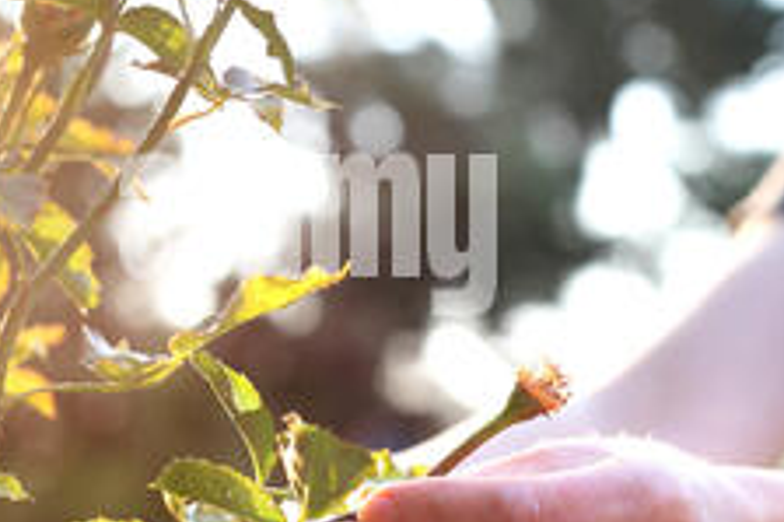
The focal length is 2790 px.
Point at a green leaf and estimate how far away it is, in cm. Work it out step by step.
Pixel: (201, 334)
Edge pixels: (96, 376), (344, 271)
Size in the image = sqrt((344 - 96)^2 + (376 - 271)^2) = 269 px
Real size ≈ 8.3 cm
Distance from the camera = focal length * real size / size in the image = 2790 * 8.3 / 269 = 86.1 cm
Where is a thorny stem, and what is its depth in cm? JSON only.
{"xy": [19, 313], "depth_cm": 84.0}
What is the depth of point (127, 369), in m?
0.857
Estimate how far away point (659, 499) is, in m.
1.049
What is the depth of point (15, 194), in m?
0.784
